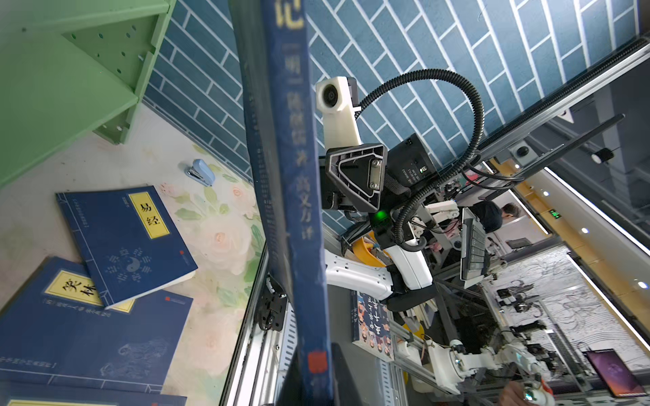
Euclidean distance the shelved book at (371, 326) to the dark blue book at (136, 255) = 24.7 inches
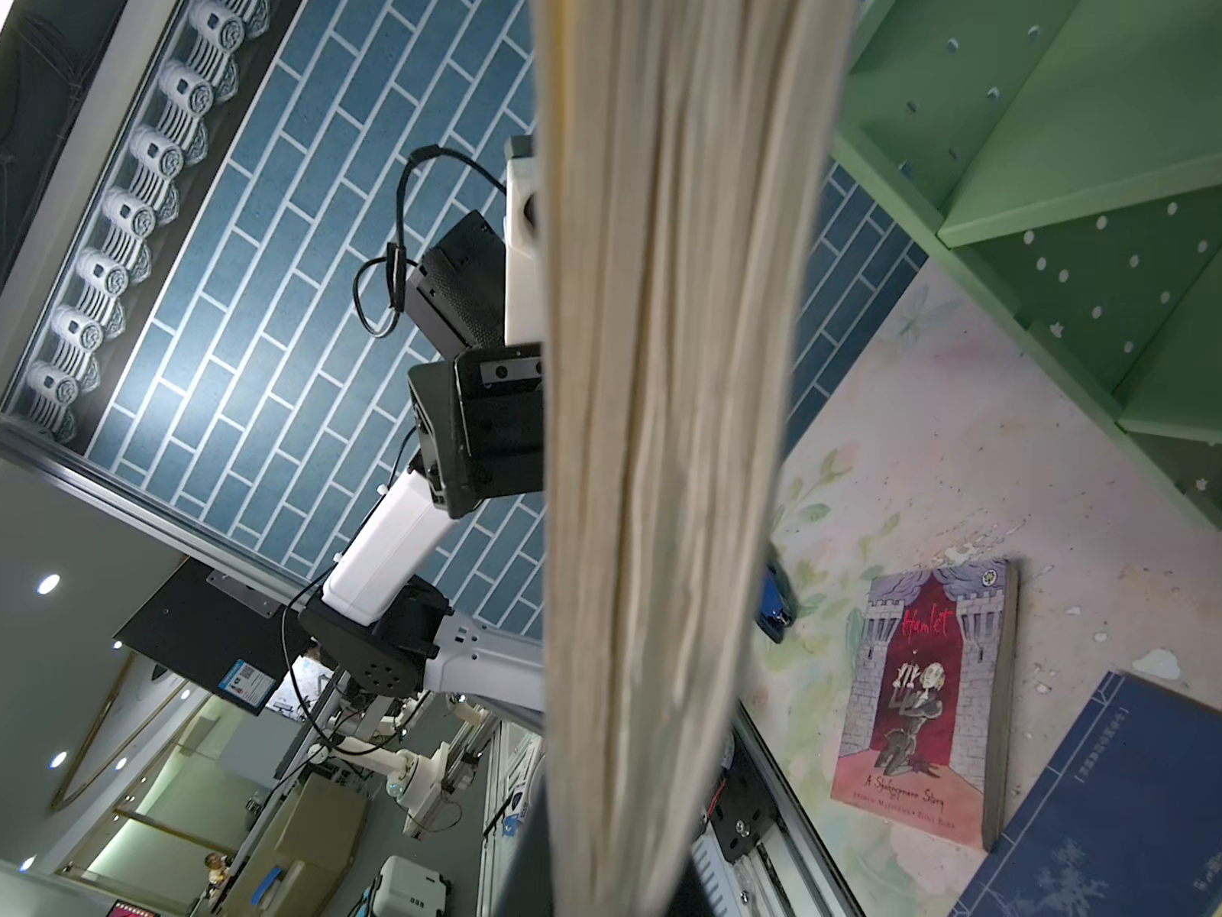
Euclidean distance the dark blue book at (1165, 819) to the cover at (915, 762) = 5.4 inches
